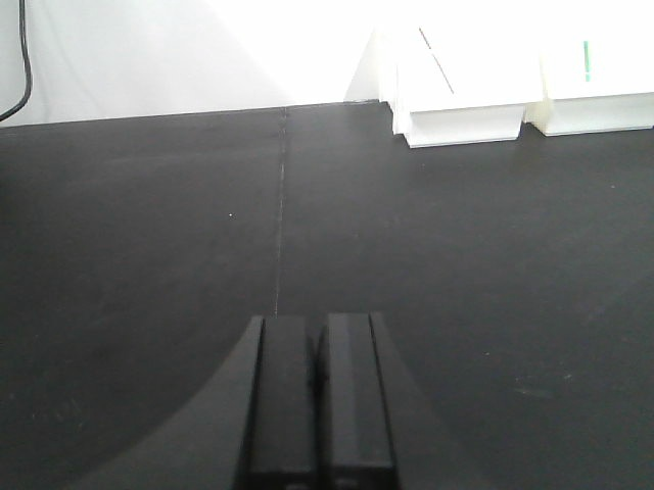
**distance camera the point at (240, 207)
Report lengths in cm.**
51.0

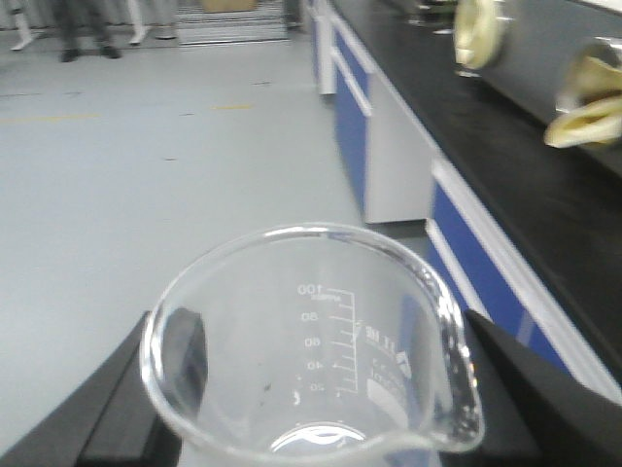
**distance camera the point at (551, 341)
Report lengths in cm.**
59.8

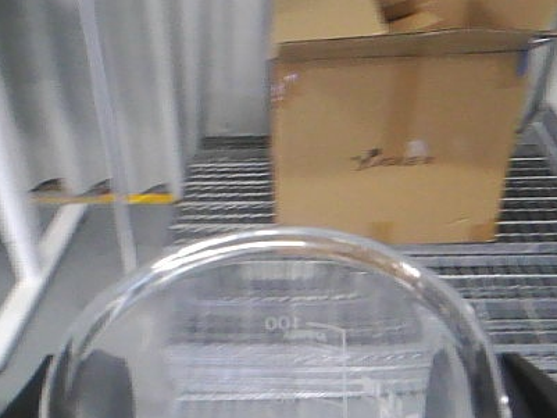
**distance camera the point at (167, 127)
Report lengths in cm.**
198.8

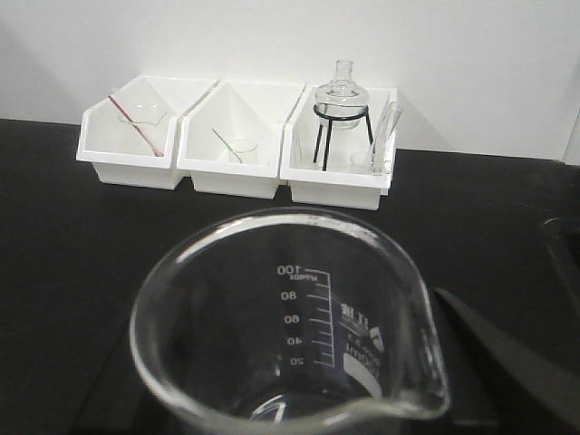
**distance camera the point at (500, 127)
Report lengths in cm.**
77.3

